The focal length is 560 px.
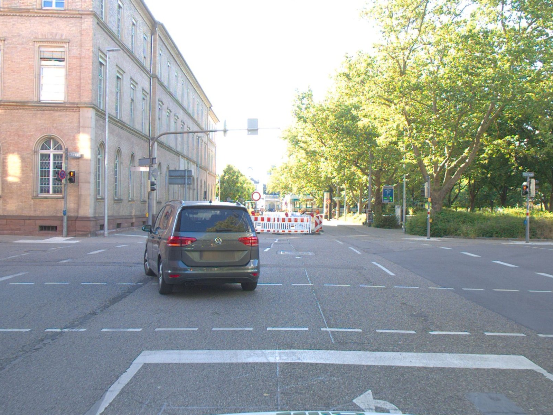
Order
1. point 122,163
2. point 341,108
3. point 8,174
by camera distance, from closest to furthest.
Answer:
point 8,174, point 122,163, point 341,108

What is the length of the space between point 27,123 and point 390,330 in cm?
2424

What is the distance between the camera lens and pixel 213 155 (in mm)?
77718

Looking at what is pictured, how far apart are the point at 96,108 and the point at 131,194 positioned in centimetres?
908

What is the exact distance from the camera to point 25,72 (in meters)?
26.7

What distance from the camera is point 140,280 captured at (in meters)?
11.8

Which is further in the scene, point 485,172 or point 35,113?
point 485,172

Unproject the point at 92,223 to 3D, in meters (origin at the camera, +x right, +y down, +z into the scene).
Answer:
(-8.68, 0.74, 26.64)

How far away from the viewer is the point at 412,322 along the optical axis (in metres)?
7.60

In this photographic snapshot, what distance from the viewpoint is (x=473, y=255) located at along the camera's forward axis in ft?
62.6

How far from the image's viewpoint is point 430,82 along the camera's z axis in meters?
34.1

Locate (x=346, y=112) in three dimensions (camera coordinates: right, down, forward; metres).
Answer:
(6.07, -7.87, 48.20)

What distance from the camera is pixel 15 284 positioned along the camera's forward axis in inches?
444

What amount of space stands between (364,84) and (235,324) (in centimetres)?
2946

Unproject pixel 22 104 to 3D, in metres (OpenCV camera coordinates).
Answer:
(-11.95, -4.62, 26.62)

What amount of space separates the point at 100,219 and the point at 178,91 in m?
22.9

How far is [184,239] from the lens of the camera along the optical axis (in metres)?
9.16

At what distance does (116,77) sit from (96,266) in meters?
18.6

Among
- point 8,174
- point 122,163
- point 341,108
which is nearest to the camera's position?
point 8,174

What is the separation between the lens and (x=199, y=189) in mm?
59699

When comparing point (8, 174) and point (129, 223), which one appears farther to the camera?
point (129, 223)

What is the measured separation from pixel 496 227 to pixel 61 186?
2379 centimetres

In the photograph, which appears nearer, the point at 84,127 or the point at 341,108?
the point at 84,127
